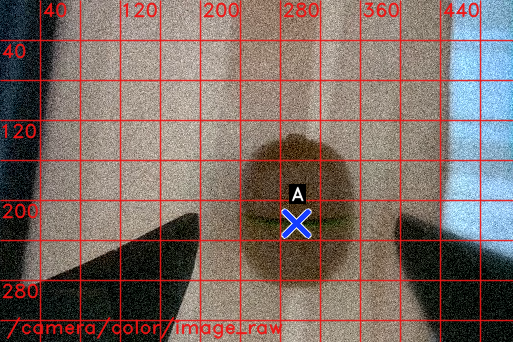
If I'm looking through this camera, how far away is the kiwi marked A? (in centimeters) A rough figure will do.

11 cm

